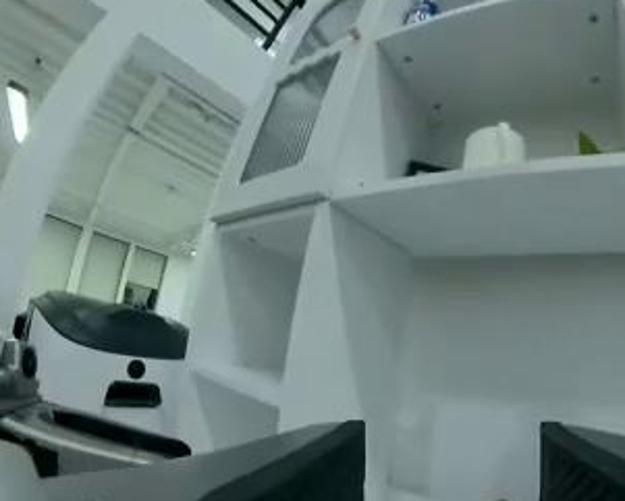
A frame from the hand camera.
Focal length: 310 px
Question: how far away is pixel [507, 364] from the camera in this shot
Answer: It's roughly 41.8 centimeters from the lens.

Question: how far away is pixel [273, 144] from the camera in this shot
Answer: It's roughly 56.6 centimeters from the lens.

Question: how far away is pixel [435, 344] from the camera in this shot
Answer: It's roughly 53.2 centimeters from the lens.

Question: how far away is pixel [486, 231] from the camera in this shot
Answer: It's roughly 37.9 centimeters from the lens.

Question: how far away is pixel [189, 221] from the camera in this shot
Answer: It's roughly 486.8 centimeters from the lens.

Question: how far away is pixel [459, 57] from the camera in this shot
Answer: It's roughly 45.4 centimeters from the lens.

